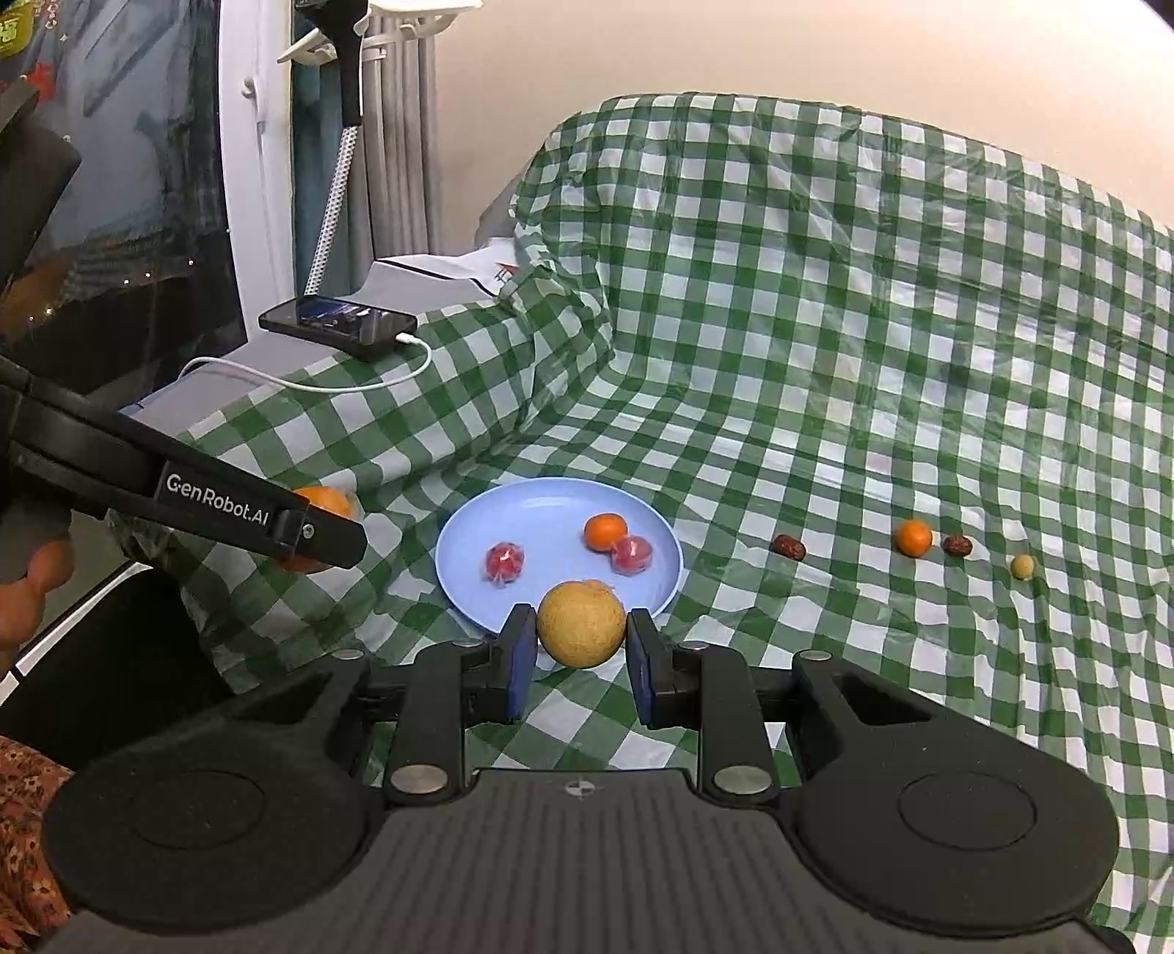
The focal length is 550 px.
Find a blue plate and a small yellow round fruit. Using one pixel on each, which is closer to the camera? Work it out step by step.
Blue plate: pixel (544, 514), depth ≈ 50.2 cm
Small yellow round fruit: pixel (580, 617), depth ≈ 13.6 cm
Depths: 13.6 < 50.2
Closer to the camera: small yellow round fruit
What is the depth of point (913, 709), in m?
0.068
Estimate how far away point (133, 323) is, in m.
1.052
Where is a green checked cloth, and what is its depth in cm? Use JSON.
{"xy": [825, 326], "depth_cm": 62.9}
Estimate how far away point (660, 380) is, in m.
0.720
